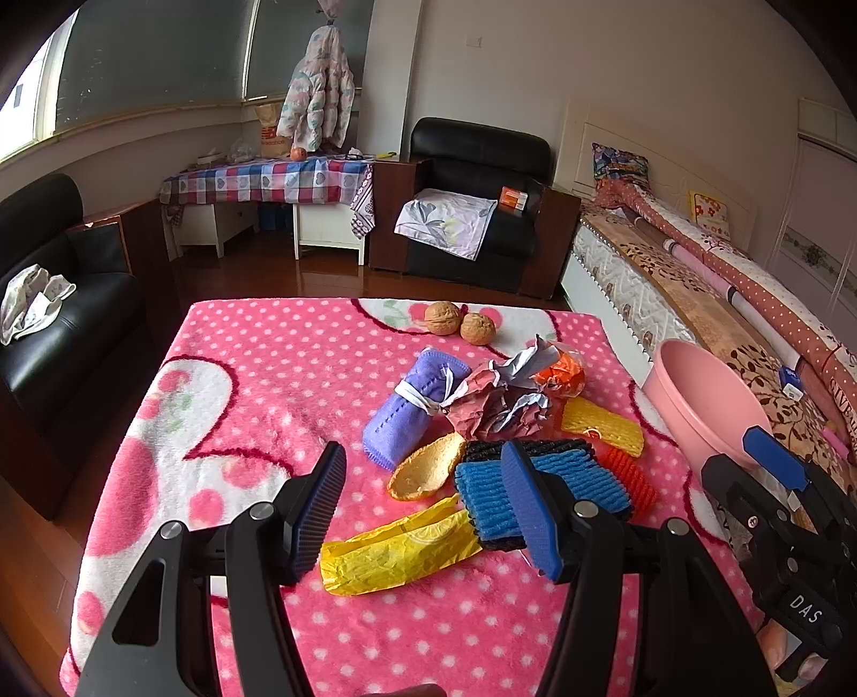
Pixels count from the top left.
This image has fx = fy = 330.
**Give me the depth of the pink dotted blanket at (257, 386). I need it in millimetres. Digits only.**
261

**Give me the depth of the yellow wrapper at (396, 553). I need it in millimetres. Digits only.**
157

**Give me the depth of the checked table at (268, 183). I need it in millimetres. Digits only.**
1282

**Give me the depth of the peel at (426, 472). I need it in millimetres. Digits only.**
219

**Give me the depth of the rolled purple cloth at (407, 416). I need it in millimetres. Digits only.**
228

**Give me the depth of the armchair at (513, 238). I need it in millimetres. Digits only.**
1333

